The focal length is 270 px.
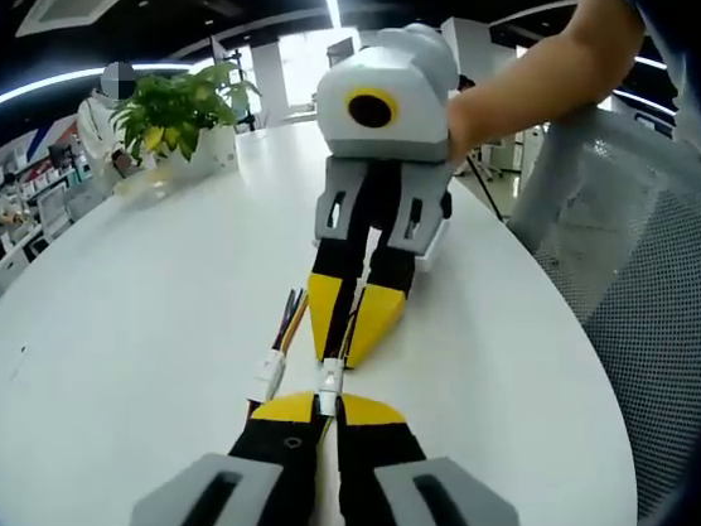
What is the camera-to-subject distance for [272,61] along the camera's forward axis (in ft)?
13.146

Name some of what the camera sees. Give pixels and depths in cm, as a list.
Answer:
- large round white worktop (120,336): 16.1 cm
- potted plant (177,114): 42.9 cm
- small white JST connector (330,380): 12.9 cm

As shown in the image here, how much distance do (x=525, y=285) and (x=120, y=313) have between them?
1.213ft

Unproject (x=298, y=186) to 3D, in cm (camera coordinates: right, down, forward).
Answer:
(-8.3, -12.4, 41.0)

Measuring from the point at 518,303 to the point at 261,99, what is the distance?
5.723m

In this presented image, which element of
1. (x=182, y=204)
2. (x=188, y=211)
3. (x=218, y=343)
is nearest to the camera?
(x=218, y=343)

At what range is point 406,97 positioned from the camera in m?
0.112

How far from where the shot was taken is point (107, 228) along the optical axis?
16.43 inches

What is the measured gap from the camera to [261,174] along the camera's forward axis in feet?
1.652

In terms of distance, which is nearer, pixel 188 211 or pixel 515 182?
pixel 188 211

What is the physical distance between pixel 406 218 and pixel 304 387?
11.0cm

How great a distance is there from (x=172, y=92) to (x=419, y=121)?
596 mm

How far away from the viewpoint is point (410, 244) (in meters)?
0.143

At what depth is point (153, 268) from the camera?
0.813ft

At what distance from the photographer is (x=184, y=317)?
0.181m

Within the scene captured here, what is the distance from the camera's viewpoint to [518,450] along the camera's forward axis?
8.6 cm

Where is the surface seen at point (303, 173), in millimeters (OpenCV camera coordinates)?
(-85, -166, 467)

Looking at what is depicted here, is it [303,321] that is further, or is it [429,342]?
[303,321]
